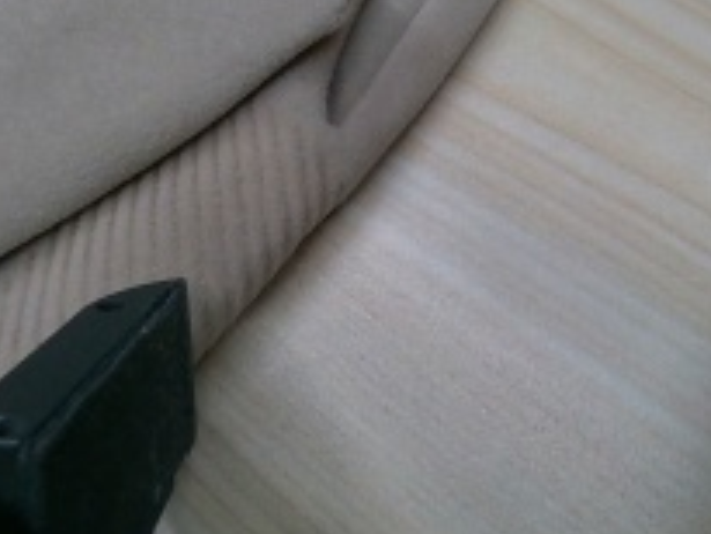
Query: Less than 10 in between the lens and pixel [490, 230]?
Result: yes
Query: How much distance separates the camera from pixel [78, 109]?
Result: 114 mm
